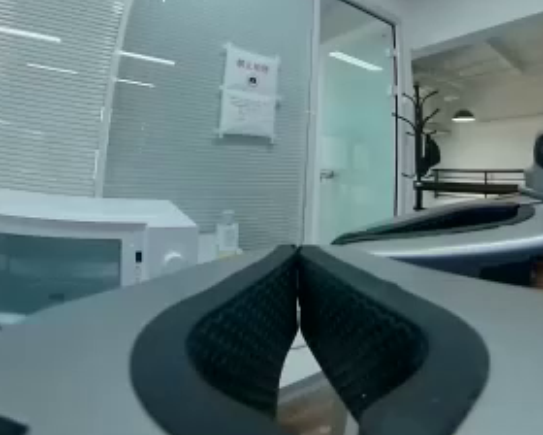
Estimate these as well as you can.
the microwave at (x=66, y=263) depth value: 65.8 cm
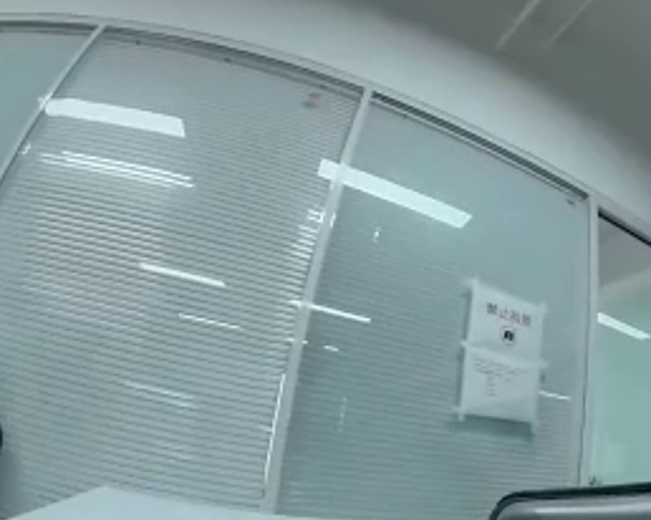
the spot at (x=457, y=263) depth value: 123.0 cm
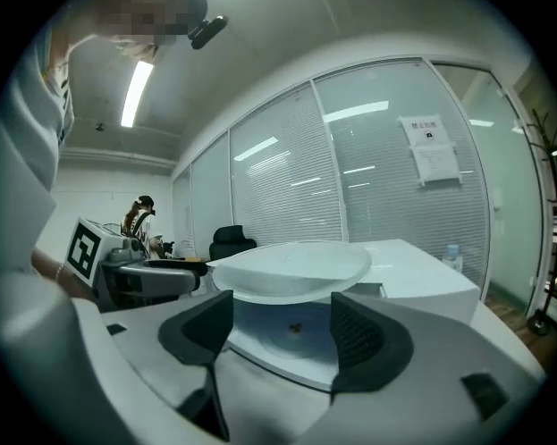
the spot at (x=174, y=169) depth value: 238.7 cm
